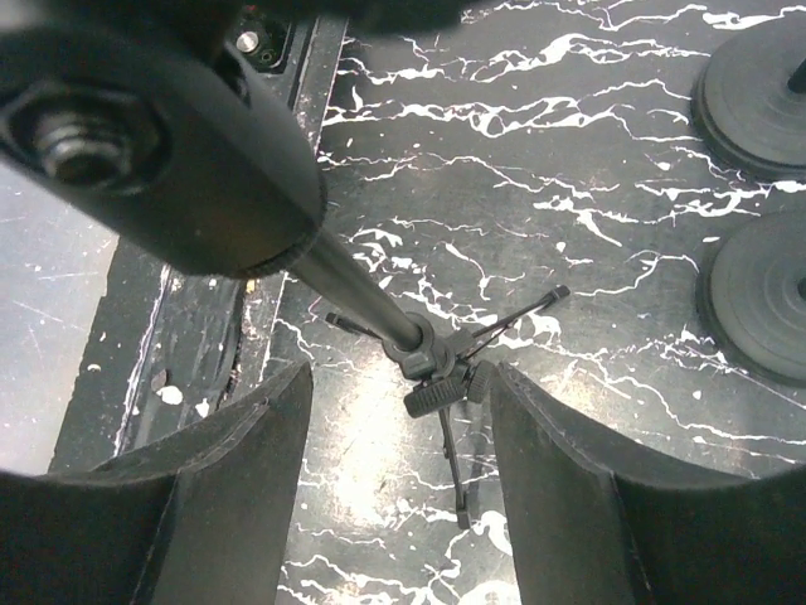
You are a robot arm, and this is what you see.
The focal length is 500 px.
How far does the TCP still need to travel forward to reach the level of the tripod stand @ x=422, y=356? Say it as you would aloud. Answer: Eighteen millimetres.
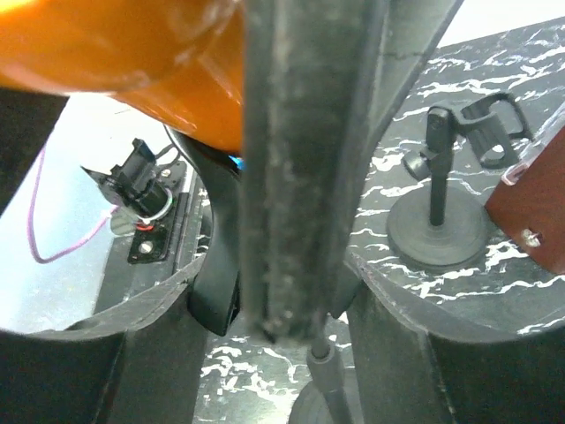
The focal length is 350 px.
How far does the TCP still need to travel forward to reach the level of the empty clip stand @ x=439, y=232? Say it as you would aloud. Answer: One hundred sixty-two millimetres.
